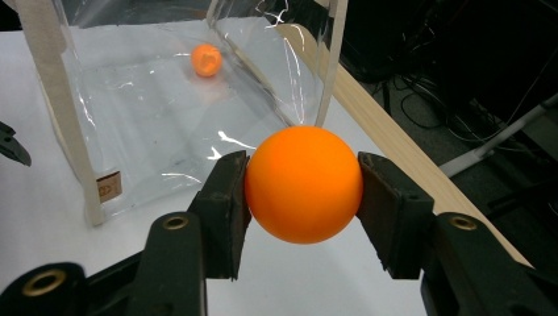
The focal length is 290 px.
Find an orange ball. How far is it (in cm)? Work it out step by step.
Location: (205, 58)
Endpoints: (206, 44), (206, 77)
Size in pixels = 77 - 44 = 33 px
True size ~ 4.1 cm
Distance = focal length * true size / size in pixels = 290 * 4.1 / 33 = 36.0 cm
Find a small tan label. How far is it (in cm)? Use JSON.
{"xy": [109, 184], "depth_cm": 21.8}
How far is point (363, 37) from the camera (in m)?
1.510
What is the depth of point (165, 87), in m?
0.357
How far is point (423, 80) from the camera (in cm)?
177.7
